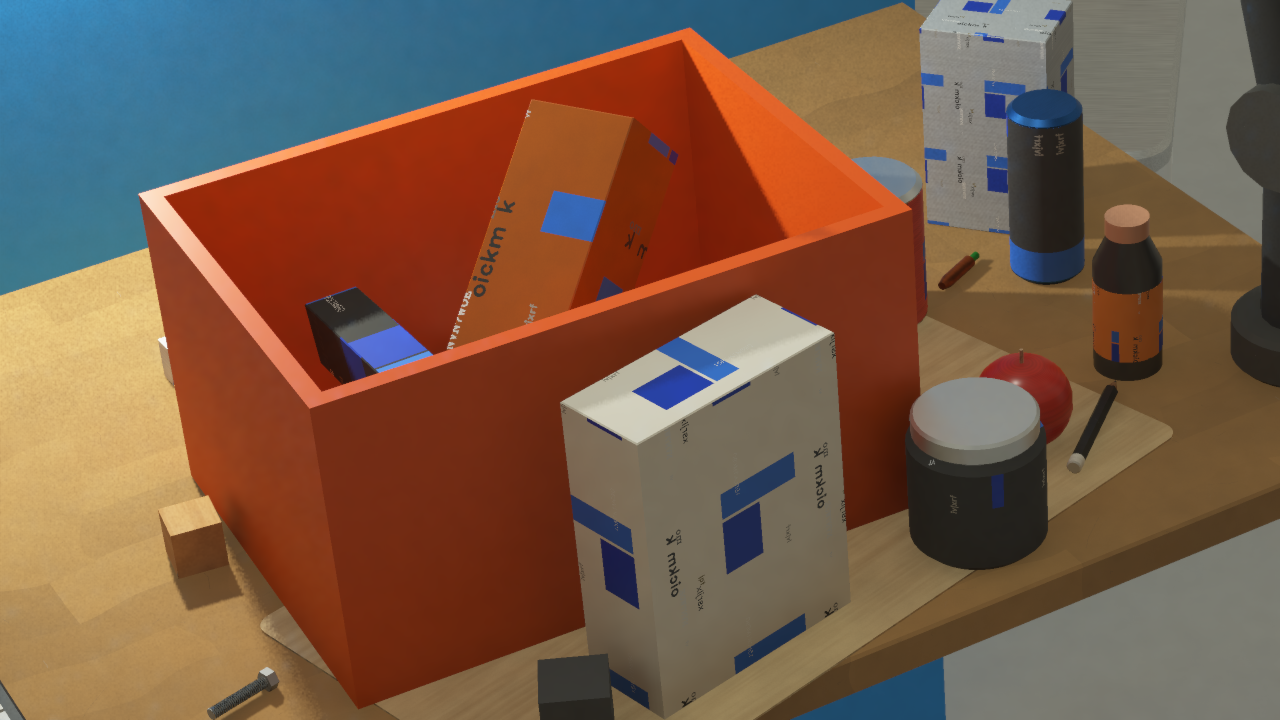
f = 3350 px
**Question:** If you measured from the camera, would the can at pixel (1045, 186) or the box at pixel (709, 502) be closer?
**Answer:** The box

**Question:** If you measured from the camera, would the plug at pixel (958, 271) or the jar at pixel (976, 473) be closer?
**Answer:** The jar

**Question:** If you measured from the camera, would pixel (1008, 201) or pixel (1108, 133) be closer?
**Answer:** Pixel (1008, 201)

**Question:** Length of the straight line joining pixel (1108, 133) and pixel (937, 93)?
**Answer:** 0.94m

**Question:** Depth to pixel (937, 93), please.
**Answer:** 2.42m

